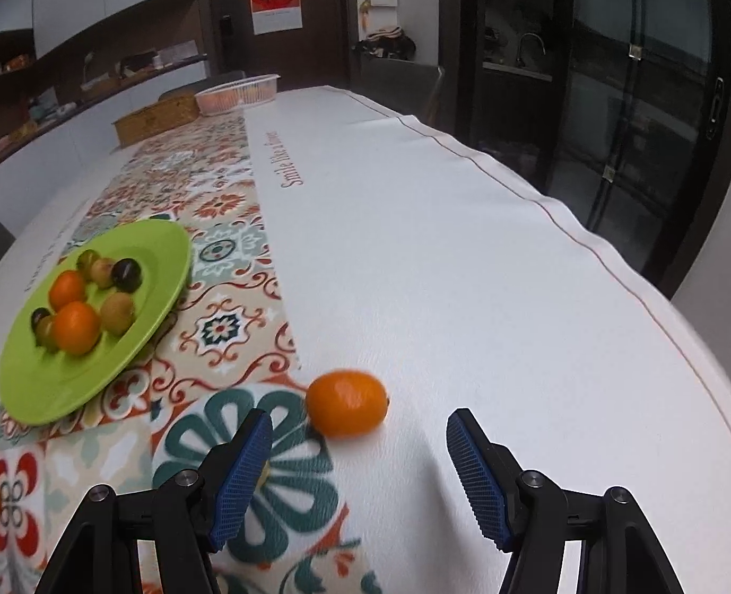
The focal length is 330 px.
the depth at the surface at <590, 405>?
14.3 cm
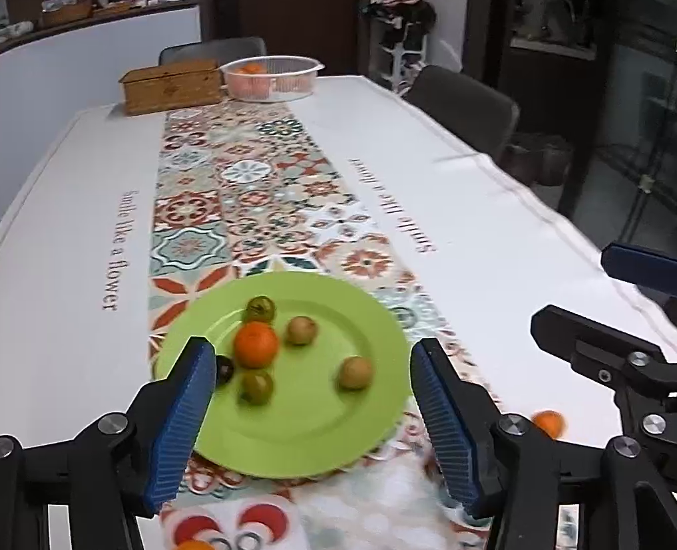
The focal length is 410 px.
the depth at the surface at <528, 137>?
214.9 cm
